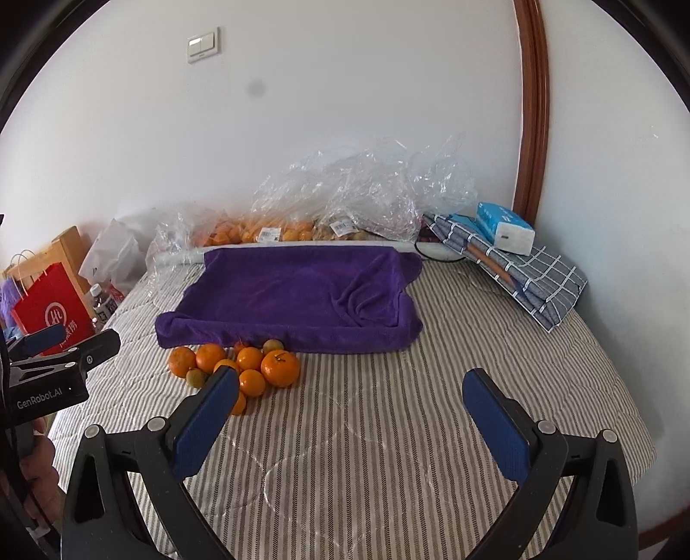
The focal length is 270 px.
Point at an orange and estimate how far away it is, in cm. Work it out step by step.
Position in the image: (279, 366)
Opposite edges: (263, 359), (298, 377)
Apparent size = √((298 − 263)² + (377 − 359)²) = 39 px
True size ≈ 4.2 cm
Depth = focal length × true size ÷ apparent size = 270 × 4.2 ÷ 39 = 29.1 cm
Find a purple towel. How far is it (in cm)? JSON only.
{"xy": [329, 300], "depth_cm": 39.3}
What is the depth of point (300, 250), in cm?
47.0
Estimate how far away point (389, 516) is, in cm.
16.7
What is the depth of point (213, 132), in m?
0.48
